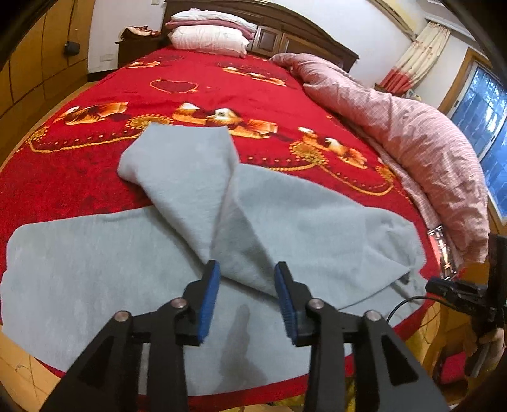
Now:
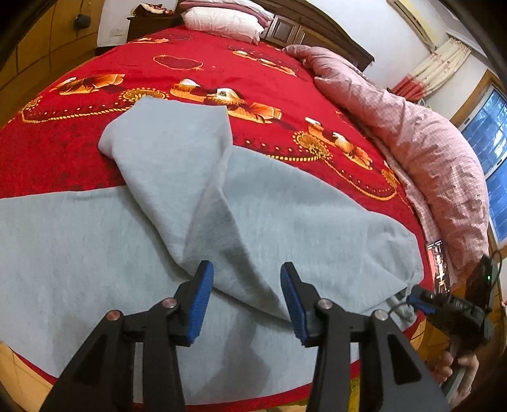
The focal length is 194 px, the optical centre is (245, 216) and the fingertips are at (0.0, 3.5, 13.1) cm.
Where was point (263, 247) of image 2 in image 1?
[275, 247]
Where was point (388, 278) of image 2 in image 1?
[391, 265]
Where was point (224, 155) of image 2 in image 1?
[234, 173]
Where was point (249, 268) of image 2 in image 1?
[267, 262]
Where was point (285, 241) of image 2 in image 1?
[293, 241]
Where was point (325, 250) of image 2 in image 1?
[329, 245]
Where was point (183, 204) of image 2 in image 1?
[206, 216]
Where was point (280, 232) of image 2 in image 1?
[288, 233]
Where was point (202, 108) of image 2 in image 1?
[206, 131]
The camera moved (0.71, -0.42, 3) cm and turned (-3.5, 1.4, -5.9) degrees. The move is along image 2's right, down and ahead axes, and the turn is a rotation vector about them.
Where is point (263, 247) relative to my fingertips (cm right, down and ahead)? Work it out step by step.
In image 1: (275, 247)
Lens distortion: small
With the camera's turn undone = (275, 247) rotated by (3.5, -1.4, 5.9) degrees = (267, 238)
Shift in y = 238 - 247 = -9 px, too small to triangulate
Depth ≈ 16.2 cm
Right of the camera = (x - centre x) * depth / focal length = (263 - 245) * 16.2 / 194 = 1.5 cm
Down from the camera = (y - centre y) * depth / focal length = (247 - 216) * 16.2 / 194 = 2.6 cm
Offset = (right, down, depth) - fingertips = (1.5, 2.6, 16.2) - (0.0, 3.5, 13.1) = (1.5, -0.9, 3.1) cm
Between the fingers? no
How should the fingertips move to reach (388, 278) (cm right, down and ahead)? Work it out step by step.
In image 1: (391, 265)
Lens distortion: too large to triangulate
Depth ≈ 19.8 cm
Right of the camera ≈ 19.2 cm
Down from the camera ≈ 8.3 cm
Offset = (right, down, depth) - fingertips = (19.2, 8.3, 19.8) - (0.0, 3.5, 13.1) = (19.2, 4.8, 6.7) cm
Between the fingers? no
